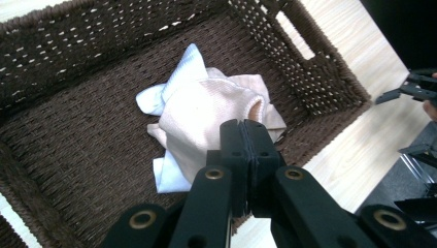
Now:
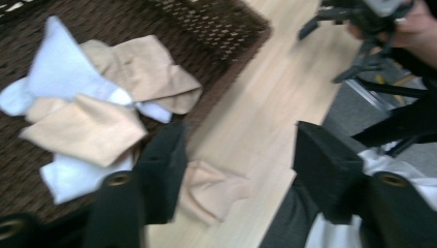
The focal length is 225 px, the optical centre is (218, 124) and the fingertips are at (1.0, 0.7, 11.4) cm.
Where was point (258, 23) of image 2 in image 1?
[360, 95]
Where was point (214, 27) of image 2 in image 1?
[313, 82]
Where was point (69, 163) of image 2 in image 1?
[175, 164]
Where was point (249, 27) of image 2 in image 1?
[351, 95]
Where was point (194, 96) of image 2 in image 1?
[277, 133]
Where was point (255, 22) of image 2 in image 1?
[358, 93]
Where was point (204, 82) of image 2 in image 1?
[287, 122]
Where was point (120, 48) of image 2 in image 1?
[233, 79]
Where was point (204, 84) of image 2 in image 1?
[287, 124]
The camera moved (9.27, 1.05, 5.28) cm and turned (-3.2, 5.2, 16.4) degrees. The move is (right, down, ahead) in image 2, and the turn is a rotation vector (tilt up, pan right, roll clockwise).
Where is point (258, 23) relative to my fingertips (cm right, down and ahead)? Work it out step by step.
Match in image 1: (360, 95)
Lens distortion: small
Corrected for the turn = (360, 95) rotated by (3.2, -5.2, -16.4) degrees = (320, 49)
Parallax in x = 320 − 258 = 62 px
Pixels from centre = 320 − 218 = 102 px
Depth = (focal length × move right − pixels from centre × move ahead) ÷ parallax = (225 × 9.27 − 102 × 5.28) ÷ 62 = (2085.75 − 538.56) ÷ 62 = 1547.19 ÷ 62 = 25.0 cm
Right of the camera = (x − centre x) × depth ÷ focal length = (258 − 218) × 25.0 ÷ 225 = 4.4 cm
Down from the camera = (y − centre y) × depth ÷ focal length = (23 − 124) × 25.0 ÷ 225 = -11.2 cm
Offset = (right, down, depth) − fingertips = (4.4, -11.2, 25.0) − (1.0, 0.7, 11.4) = (3.4, -11.9, 13.6) cm
Is that point where the fingertips would close? no
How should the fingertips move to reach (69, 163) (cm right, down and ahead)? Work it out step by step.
Match in image 1: (175, 164)
Lens distortion: small
Corrected for the turn = (175, 164) rotated by (3.2, -5.2, -16.4) degrees = (166, 165)
Parallax in x = 166 − 69 = 97 px
Pixels from centre = 166 − 218 = -52 px
Depth = (focal length × move right − pixels from centre × move ahead) ÷ parallax = (225 × 9.27 − (-52) × 5.28) ÷ 97 = (2085.75 − (-274.56)) ÷ 97 = 2360.31 ÷ 97 = 24.3 cm
Right of the camera ≈ -16.3 cm
Down from the camera ≈ 4.3 cm
Offset = (right, down, depth) − fingertips = (-16.3, 4.3, 24.3) − (1.0, 0.7, 11.4) = (-17.3, 3.6, 12.9) cm
Is that point where the fingertips would close? no
